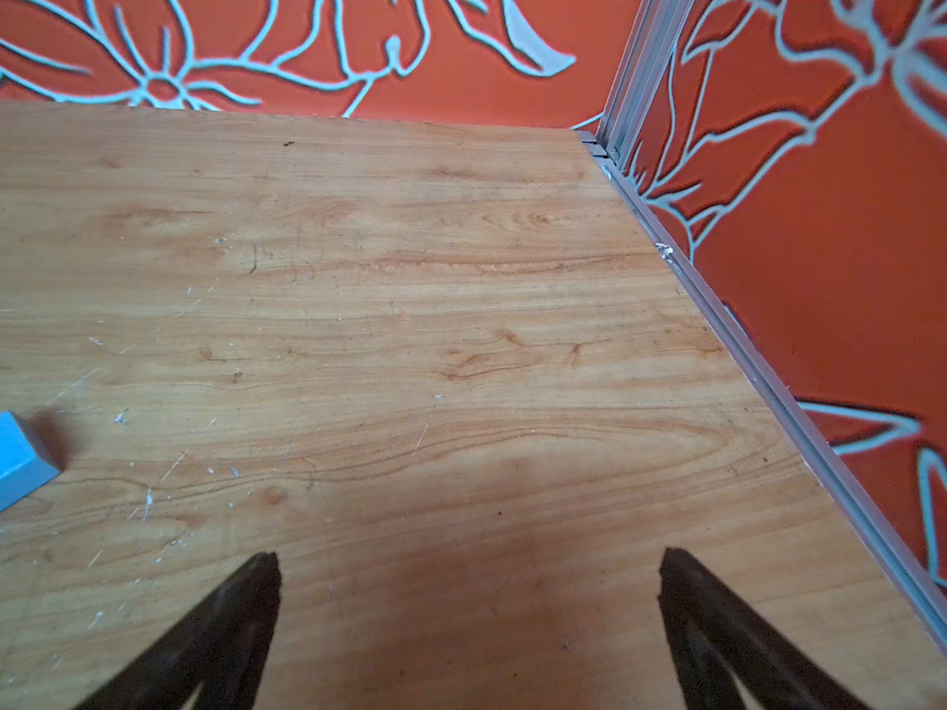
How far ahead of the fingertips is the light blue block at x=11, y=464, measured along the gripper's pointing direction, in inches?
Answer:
1.9 in
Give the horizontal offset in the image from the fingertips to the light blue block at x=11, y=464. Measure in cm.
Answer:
left: 17.1 cm
